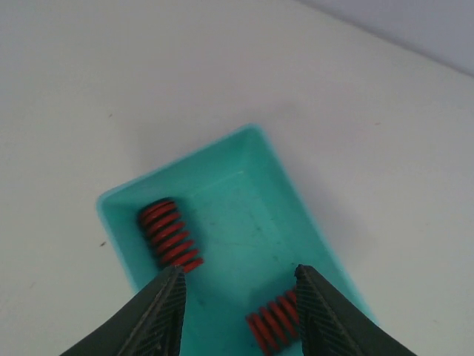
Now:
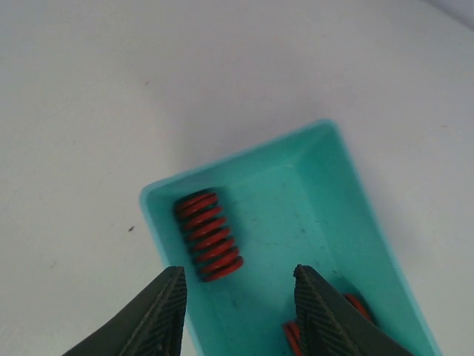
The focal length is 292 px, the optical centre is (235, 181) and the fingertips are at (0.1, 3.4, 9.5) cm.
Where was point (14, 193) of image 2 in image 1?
out of view
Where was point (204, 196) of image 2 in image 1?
[162, 203]
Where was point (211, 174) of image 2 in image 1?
[166, 183]
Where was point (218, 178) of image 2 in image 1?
[175, 187]
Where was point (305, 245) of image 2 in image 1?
[262, 242]
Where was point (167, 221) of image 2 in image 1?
[128, 230]
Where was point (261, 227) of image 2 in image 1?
[220, 229]
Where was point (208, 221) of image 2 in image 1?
[167, 225]
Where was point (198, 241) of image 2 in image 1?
[159, 245]
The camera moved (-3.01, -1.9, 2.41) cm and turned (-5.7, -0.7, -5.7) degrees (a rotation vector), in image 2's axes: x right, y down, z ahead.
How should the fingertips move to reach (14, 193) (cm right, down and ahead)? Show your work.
In image 1: out of view, so can't triangulate
Depth ≈ 20.4 cm
Right of the camera ≈ -15.7 cm
Down from the camera ≈ 0.8 cm
From the fingertips = (right, down, depth) − fingertips = (-15.7, 0.8, 20.4) − (0.1, 3.4, 9.5) = (-15.8, -2.6, 10.9) cm
Between the fingers? no
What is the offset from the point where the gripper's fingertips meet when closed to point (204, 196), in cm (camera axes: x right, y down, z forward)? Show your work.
In image 1: (162, 203)
Lens distortion: small
Corrected for the turn = (162, 203) rotated by (5.7, 0.7, 5.7) degrees = (165, 167)
Disparity in x = 165 − 204 = -39 px
Pixels from centre = 165 − 235 = -70 px
Depth = (focal length × move right − pixels from centre × move ahead) / disparity = (292 × (-3.01) − (-70) × 2.41) / (-39) = (-878.92 − (-168.7)) / (-39) = -710.22 / (-39) = 18.2 cm
Right of the camera = (x − centre x) × depth / focal length = (204 − 235) × 18.2 / 292 = -1.9 cm
Down from the camera = (y − centre y) × depth / focal length = (196 − 181) × 18.2 / 292 = 0.9 cm
From the fingertips = (right, down, depth) − fingertips = (-1.9, 0.9, 18.2) − (0.1, 3.4, 9.5) = (-2.0, -2.5, 8.7) cm
Between the fingers? no
